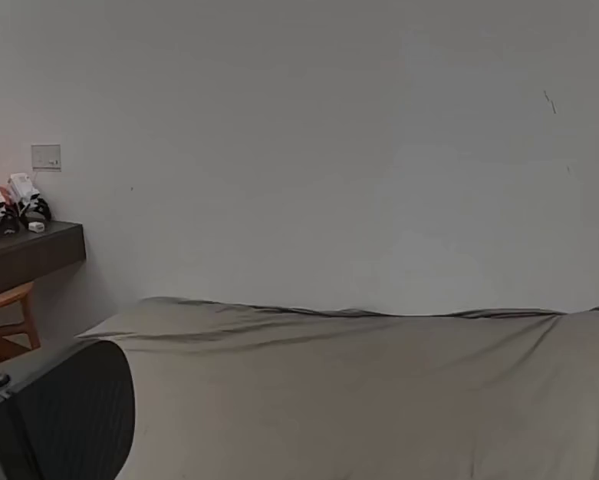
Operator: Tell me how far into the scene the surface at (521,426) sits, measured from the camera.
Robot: 713 mm.
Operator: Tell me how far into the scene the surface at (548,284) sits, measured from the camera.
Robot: 1148 mm.
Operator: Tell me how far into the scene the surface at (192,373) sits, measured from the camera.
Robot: 973 mm.
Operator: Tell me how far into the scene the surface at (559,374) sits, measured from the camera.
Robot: 850 mm.
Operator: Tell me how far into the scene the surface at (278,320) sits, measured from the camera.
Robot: 1258 mm.
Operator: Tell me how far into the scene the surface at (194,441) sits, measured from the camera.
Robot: 748 mm.
